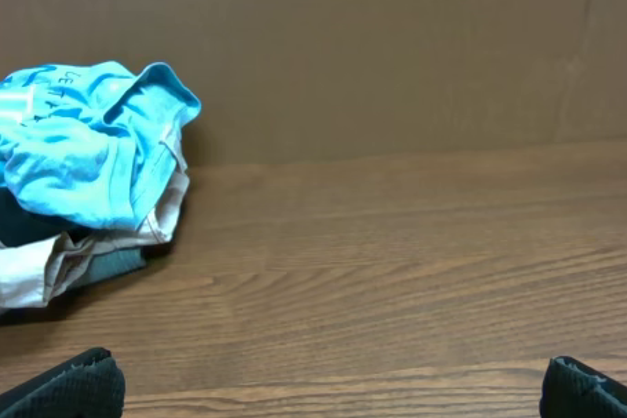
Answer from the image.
Question: Let me know the depth of the cloth seen at (69,137). [cm] Use a full sentence.
Answer: From the look of it, the cloth seen at (69,137) is 36.6 cm from the camera.

Question: In the photo, does the cloth seen at (69,137) appear to the left of the hand?
Answer: Yes

